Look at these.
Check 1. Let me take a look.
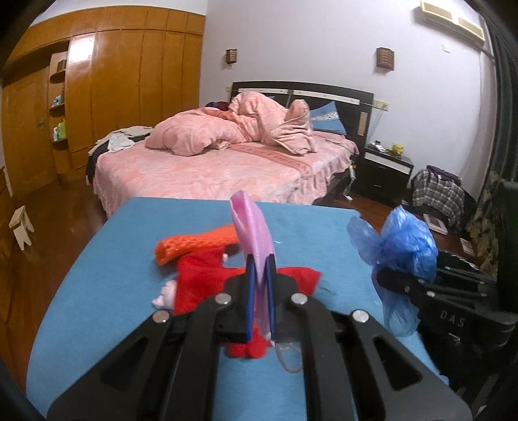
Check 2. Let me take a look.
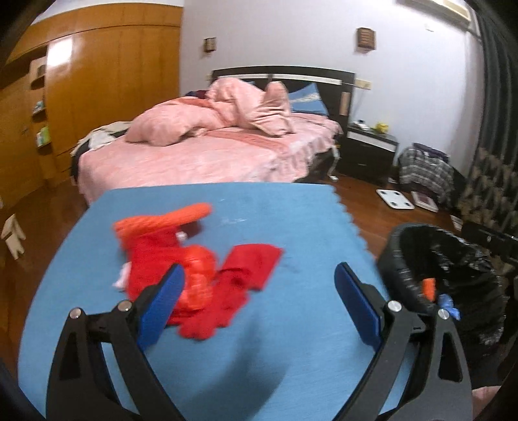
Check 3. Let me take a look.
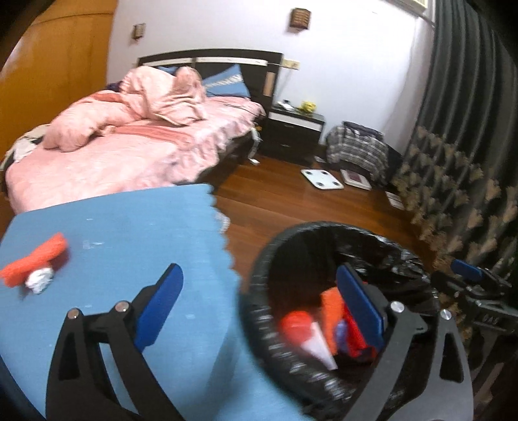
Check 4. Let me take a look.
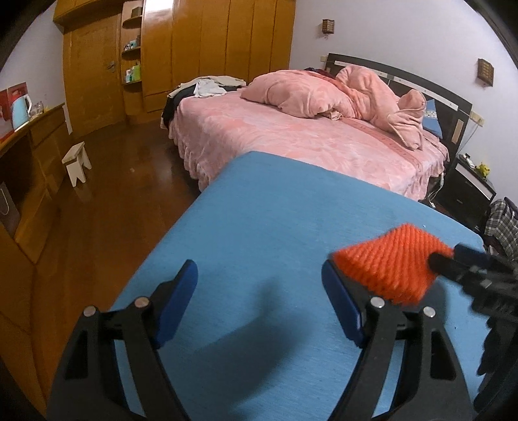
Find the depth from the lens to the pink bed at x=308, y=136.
approximately 23.8 in
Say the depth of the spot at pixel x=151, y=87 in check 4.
approximately 76.1 in
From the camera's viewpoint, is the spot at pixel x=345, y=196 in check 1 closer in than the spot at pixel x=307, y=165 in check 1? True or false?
false
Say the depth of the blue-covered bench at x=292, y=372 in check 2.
approximately 5.8 in
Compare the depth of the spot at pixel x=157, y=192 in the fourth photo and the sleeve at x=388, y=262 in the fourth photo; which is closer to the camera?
the sleeve at x=388, y=262 in the fourth photo
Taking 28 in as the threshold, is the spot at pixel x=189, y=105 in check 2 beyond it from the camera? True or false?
true
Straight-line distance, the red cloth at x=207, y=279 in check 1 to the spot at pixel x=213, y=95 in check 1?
approximately 137.1 in
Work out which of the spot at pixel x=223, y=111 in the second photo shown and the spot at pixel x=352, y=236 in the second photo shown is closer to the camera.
the spot at pixel x=352, y=236 in the second photo shown
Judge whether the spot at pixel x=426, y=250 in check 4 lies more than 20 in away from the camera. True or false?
false
